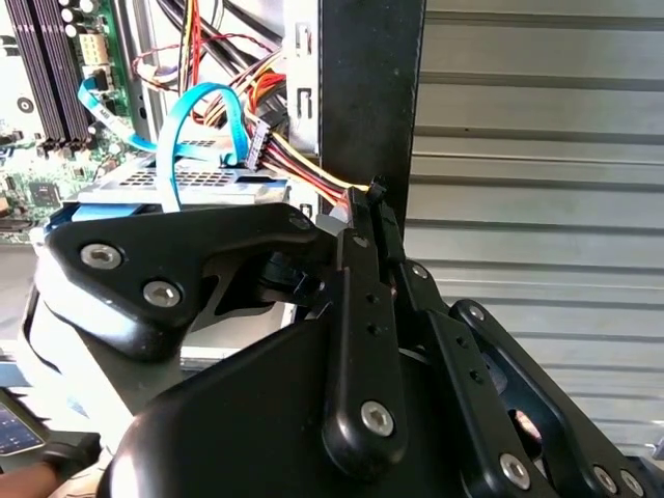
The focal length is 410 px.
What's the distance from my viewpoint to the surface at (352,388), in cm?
7 cm
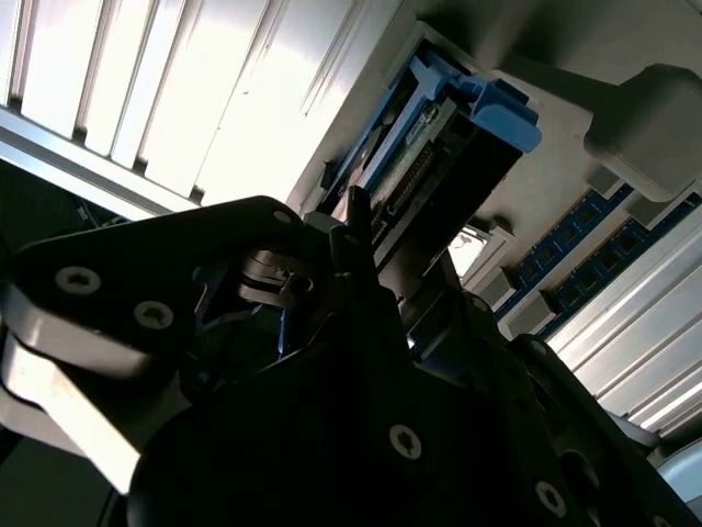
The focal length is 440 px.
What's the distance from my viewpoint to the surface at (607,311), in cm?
32 cm
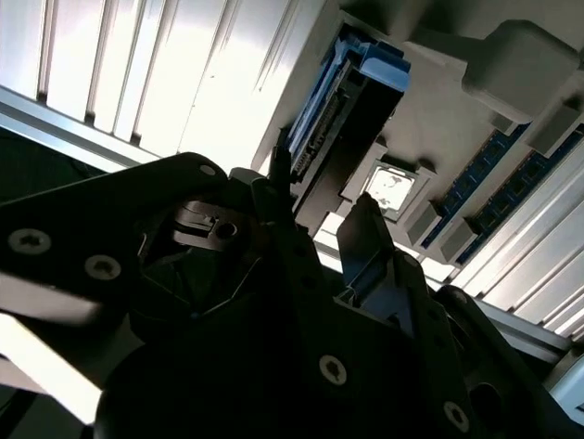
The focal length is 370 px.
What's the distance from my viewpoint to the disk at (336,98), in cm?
13 cm
